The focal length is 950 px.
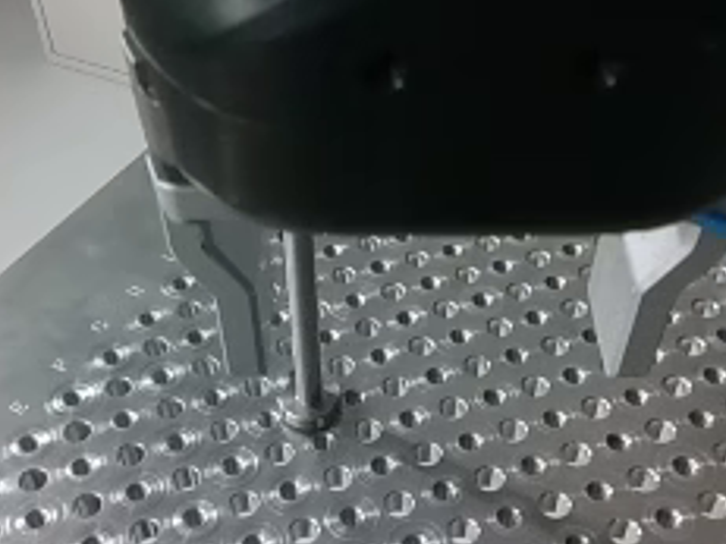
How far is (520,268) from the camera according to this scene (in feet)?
1.147

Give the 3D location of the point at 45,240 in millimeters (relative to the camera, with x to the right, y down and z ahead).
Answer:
(-121, -12, 365)

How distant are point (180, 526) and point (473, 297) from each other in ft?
0.430

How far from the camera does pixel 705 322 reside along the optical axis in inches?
12.92

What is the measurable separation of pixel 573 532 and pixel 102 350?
0.538 feet

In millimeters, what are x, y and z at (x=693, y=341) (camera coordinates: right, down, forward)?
(112, 23, 323)

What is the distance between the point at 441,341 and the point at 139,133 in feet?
4.540

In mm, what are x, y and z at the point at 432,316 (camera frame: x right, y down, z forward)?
(24, 15, 332)

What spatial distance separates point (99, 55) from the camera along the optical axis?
5.633 feet

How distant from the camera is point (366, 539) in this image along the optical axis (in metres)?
0.266

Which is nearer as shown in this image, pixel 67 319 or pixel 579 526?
pixel 579 526

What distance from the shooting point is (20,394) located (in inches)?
12.07

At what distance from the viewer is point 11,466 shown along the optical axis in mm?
285

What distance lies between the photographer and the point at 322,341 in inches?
12.73

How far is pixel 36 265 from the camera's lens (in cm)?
35.4

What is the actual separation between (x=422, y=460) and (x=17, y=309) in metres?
0.154

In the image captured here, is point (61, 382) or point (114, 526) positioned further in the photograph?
point (61, 382)

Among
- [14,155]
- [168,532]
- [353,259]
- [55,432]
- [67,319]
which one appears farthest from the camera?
[14,155]

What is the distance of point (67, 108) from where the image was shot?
168.1 cm

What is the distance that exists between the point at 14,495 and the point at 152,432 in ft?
0.142

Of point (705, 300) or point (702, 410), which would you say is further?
point (705, 300)

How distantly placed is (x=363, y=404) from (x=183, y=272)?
0.301ft

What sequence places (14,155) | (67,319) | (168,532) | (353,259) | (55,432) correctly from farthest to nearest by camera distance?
(14,155), (353,259), (67,319), (55,432), (168,532)
